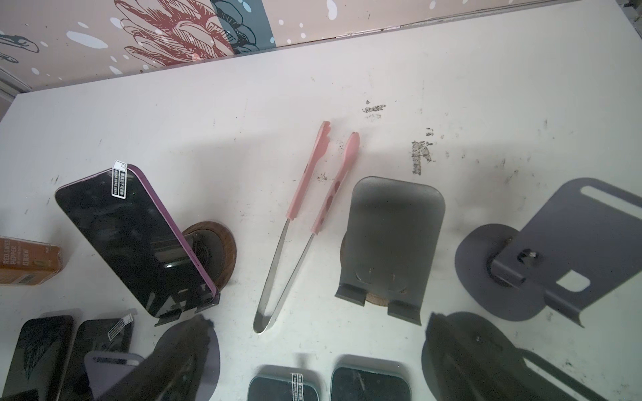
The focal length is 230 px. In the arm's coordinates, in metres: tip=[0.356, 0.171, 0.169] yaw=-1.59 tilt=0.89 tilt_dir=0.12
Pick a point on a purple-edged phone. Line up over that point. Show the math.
Purple-edged phone: at (130, 229)
Where the gripper would land: (344, 311)
Error right in the image ~ -0.176 m
Error up in the image ~ 0.065 m
Image right, in the arm's axes = (cos(yaw), sin(yaw)) = (cos(-1.59), sin(-1.59)) = (-0.019, -1.000)
Image up, in the arm's axes = (-sin(yaw), cos(yaw)) = (1.000, -0.019)
Move = error right * image right + error up * image up = -0.176 * (-0.019, -1.000) + 0.065 * (1.000, -0.019) = (0.068, 0.175) m
New position = tip + move = (0.356, 0.171) + (0.068, 0.175) = (0.424, 0.346) m
Distance to move = sqrt(0.068**2 + 0.175**2) = 0.188 m
Already lined up (within 0.02 m)? 0.188 >= 0.02, so no
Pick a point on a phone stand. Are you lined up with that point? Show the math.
Phone stand: at (580, 237)
Where the gripper would land: (344, 311)
Error right in the image ~ 0.163 m
Error up in the image ~ 0.043 m
Image right, in the arm's axes = (cos(yaw), sin(yaw)) = (cos(-1.59), sin(-1.59)) = (-0.019, -1.000)
Image up, in the arm's axes = (-sin(yaw), cos(yaw)) = (1.000, -0.019)
Move = error right * image right + error up * image up = 0.163 * (-0.019, -1.000) + 0.043 * (1.000, -0.019) = (0.040, -0.164) m
New position = tip + move = (0.356, 0.171) + (0.040, -0.164) = (0.396, 0.007) m
Distance to move = sqrt(0.040**2 + (-0.164)**2) = 0.169 m
Lined up (within 0.02 m)? 0.169 >= 0.02, so no
